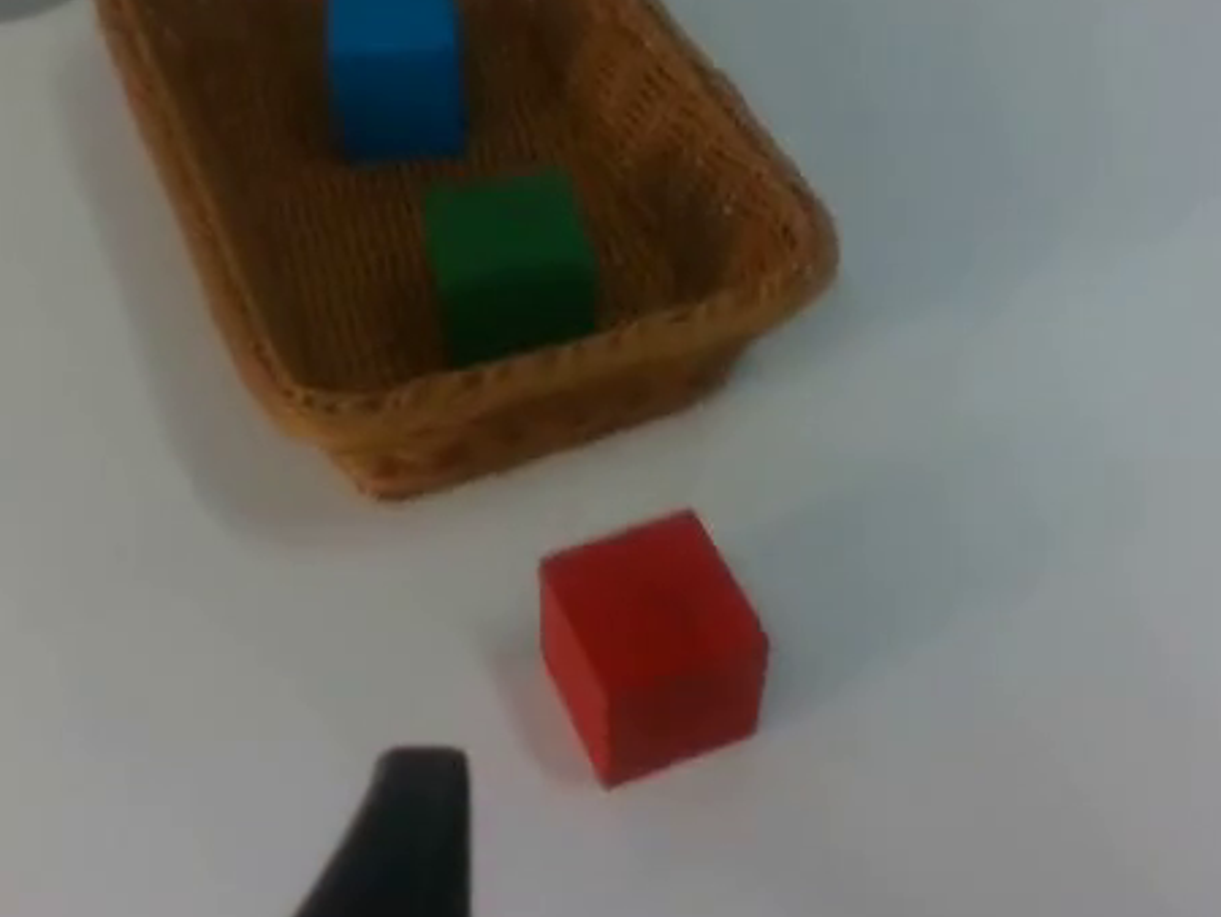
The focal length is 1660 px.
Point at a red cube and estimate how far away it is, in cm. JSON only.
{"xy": [657, 647], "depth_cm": 44.9}
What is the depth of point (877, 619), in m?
0.511
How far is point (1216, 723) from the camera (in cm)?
48.2
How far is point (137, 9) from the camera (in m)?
0.631
